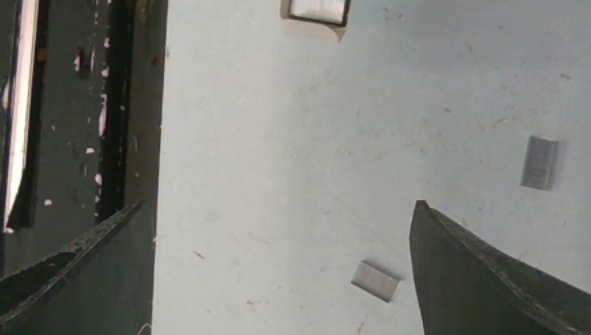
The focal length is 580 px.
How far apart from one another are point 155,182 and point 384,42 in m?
0.151

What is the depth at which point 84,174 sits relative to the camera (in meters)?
0.330

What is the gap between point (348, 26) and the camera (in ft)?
1.046

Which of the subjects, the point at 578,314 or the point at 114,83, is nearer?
the point at 578,314

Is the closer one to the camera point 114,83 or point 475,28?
point 475,28

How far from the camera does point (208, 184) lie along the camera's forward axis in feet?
1.052

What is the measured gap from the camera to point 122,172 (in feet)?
1.096

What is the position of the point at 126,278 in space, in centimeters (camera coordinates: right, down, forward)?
(-3.7, 2.4, 12.4)

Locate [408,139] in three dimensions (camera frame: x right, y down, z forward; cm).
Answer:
(6.0, -1.5, 30.8)

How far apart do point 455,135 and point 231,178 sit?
12.3 centimetres

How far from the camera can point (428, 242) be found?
13.1 centimetres

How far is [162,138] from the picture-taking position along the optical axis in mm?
328

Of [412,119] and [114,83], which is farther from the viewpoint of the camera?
[114,83]

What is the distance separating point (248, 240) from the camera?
1.032ft

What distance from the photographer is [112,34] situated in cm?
33.9

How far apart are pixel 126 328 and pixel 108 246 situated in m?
0.023

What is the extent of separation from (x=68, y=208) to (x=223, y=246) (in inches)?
3.69

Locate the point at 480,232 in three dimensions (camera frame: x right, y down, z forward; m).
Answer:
(0.095, 0.034, 0.299)

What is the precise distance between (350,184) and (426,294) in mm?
176

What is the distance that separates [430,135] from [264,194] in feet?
0.309

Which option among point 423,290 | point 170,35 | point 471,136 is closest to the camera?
point 423,290

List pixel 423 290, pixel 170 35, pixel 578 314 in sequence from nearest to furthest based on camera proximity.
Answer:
1. pixel 578 314
2. pixel 423 290
3. pixel 170 35

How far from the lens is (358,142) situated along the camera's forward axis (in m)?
0.312
